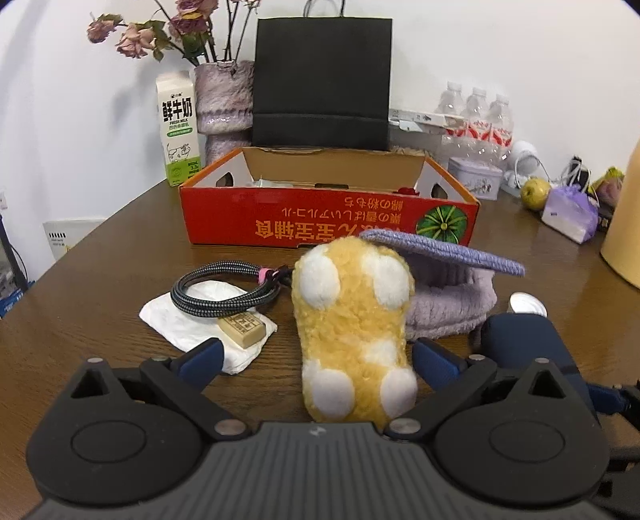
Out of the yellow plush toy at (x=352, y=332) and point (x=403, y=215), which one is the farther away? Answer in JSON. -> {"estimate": "point (x=403, y=215)"}
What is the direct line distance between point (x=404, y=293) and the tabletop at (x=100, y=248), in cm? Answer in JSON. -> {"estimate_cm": 40.0}
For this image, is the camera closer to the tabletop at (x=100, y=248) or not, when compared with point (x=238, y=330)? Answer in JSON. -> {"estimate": false}
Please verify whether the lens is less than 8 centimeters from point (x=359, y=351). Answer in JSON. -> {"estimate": false}
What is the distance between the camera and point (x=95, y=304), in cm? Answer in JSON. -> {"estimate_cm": 24.1}
